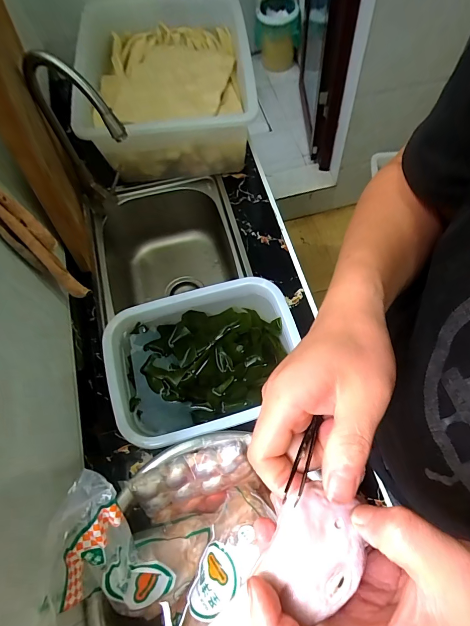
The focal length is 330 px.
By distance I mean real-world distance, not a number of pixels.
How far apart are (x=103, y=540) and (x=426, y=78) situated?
5.102 feet

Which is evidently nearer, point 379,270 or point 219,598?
point 379,270

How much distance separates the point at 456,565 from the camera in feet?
0.39

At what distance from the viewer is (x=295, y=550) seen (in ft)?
0.49

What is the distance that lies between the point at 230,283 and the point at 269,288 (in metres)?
0.07

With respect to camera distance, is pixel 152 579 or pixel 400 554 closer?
pixel 400 554

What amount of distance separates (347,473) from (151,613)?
1.399ft

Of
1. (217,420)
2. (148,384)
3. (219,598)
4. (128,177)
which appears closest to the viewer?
(219,598)

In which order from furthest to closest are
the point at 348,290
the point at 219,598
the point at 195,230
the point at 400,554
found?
the point at 195,230, the point at 219,598, the point at 348,290, the point at 400,554

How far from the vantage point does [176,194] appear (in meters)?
0.97

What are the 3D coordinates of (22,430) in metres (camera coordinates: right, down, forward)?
(-0.263, 0.154, 0.430)

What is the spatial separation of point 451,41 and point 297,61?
1.25 metres

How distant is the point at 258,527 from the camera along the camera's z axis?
186mm

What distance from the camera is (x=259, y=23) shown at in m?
2.24

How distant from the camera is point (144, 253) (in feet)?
3.36

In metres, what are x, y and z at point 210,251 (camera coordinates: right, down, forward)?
(-0.063, -0.162, 1.026)

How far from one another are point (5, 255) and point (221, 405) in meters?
0.36

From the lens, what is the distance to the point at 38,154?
2.102 ft

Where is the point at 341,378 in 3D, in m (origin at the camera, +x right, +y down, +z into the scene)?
(0.058, 0.037, 0.172)

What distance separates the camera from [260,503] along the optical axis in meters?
0.44

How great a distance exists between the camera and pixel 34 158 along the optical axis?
24.25 inches

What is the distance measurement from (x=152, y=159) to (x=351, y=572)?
91.6 cm
